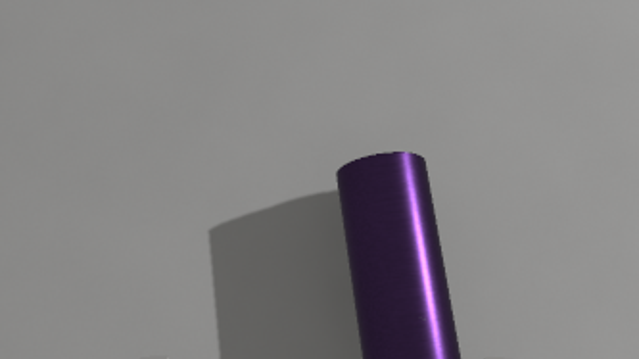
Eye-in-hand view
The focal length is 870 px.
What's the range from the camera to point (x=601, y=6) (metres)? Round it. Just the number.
0.23

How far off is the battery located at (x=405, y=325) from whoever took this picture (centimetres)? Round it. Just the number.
18

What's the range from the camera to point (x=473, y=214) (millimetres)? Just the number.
210

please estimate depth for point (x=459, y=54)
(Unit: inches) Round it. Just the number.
9

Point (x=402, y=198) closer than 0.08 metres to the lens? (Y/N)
N

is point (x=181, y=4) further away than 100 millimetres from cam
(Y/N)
Y

